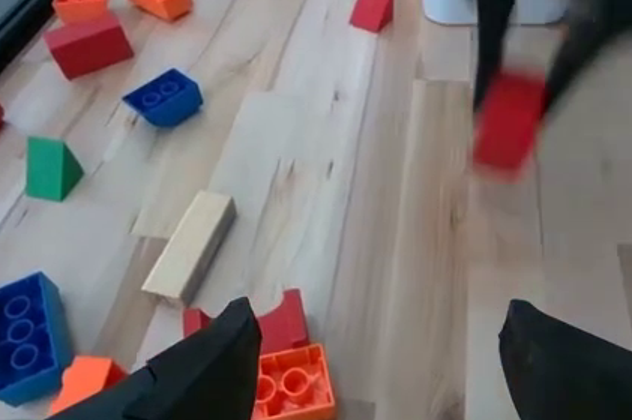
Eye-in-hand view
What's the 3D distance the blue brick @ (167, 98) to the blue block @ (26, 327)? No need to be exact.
7 in

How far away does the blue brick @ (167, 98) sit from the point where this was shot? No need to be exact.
14 in

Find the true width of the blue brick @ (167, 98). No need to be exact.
2 in

